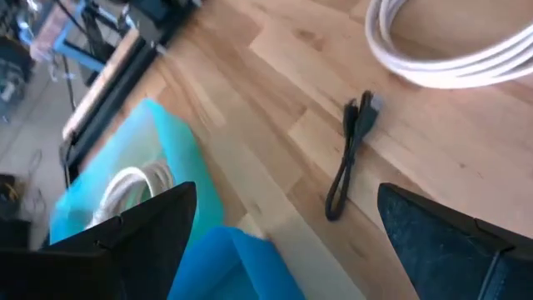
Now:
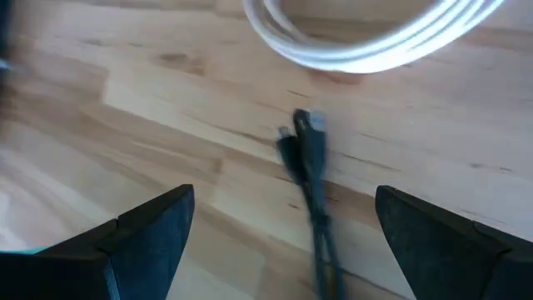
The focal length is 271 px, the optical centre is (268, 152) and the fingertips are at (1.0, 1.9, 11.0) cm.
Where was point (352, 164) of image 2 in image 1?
[385, 137]
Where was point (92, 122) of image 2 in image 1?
[237, 57]
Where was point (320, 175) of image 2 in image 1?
[362, 137]
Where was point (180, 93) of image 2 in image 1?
[300, 58]
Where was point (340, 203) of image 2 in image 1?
[365, 157]
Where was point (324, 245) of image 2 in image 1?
[343, 178]
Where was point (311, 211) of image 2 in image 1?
[346, 154]
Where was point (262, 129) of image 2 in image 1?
[341, 97]
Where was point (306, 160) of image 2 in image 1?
[356, 124]
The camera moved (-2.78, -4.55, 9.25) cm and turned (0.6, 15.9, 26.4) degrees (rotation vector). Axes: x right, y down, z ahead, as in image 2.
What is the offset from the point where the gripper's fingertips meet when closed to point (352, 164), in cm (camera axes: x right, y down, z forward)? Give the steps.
Match in image 1: (385, 137)
Lens distortion: small
With the camera's turn undone = (385, 137) rotated by (-0.6, -15.9, -26.4) degrees = (289, 110)
Shift in x = 289 - 352 = -63 px
Pixels from centre = 289 - 268 = 21 px
Depth = (focal length × move right - pixels from centre × move ahead) / shift = (271 × (-2.78) - 21 × 9.25) / (-63) = (-753.38 - 194.25) / (-63) = -947.63 / (-63) = 15.0 cm
Right of the camera = (x - centre x) × depth / focal length = (352 - 268) × 15.0 / 271 = 4.6 cm
Down from the camera = (y - centre y) × depth / focal length = (164 - 152) × 15.0 / 271 = 0.7 cm
Offset = (right, down, depth) - fingertips = (4.6, 0.7, 15.0) - (1.0, 1.9, 11.0) = (3.6, -1.2, 4.0) cm
Between the fingers? no
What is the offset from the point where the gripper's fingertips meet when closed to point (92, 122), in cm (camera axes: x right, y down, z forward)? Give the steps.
Match in image 1: (237, 57)
Lens distortion: small
With the camera's turn undone = (237, 57) rotated by (-0.6, -15.9, -26.4) degrees = (115, 95)
Shift in y = 95 - 122 = -27 px
Pixels from centre = 95 - 152 = -57 px
Depth = (focal length × move down - pixels from centre × move ahead) / shift = (271 × (-4.55) - (-57) × 9.25) / (-27) = (-1233.05 - (-527.25)) / (-27) = -705.8 / (-27) = 26.1 cm
Right of the camera ≈ -17.2 cm
Down from the camera ≈ -2.9 cm
Offset = (right, down, depth) - fingertips = (-17.2, -2.9, 26.1) - (1.0, 1.9, 11.0) = (-18.2, -4.8, 15.1) cm
Between the fingers? no
